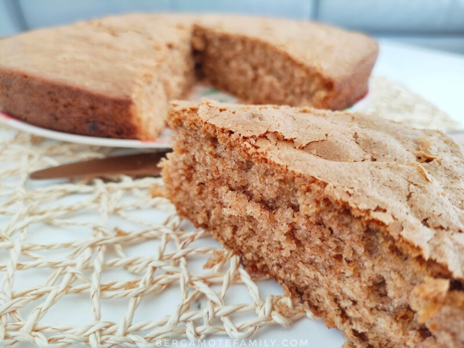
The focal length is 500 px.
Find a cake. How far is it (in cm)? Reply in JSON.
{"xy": [284, 61], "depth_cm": 30.7}
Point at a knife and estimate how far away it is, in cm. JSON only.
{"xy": [107, 166], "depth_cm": 25.6}
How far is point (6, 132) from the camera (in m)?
0.29
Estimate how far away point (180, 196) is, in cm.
23.2
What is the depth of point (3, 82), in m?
0.27
